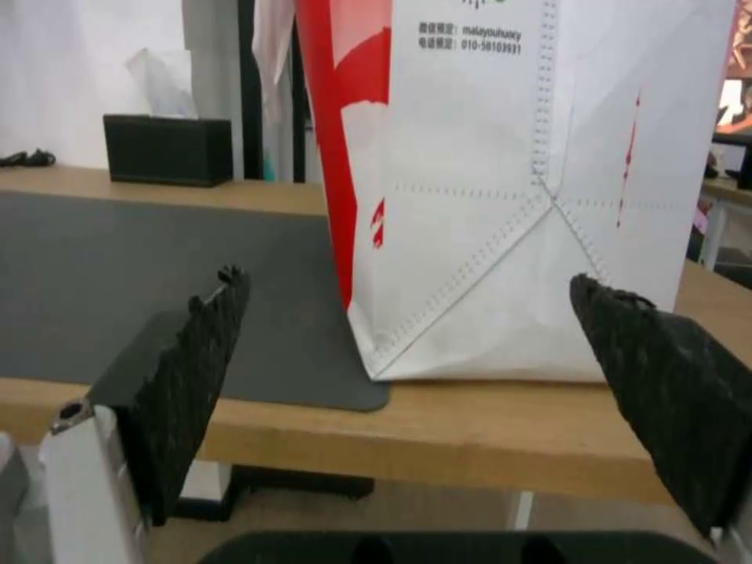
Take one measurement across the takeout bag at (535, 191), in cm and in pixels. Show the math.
Physical size ≈ 24.7 cm
Edge pixels: (326, 191), (699, 191)
Size in pixels = 699 - 326 = 373 px
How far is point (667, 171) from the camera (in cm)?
23.5
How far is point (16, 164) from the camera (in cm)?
79.6
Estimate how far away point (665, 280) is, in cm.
25.1
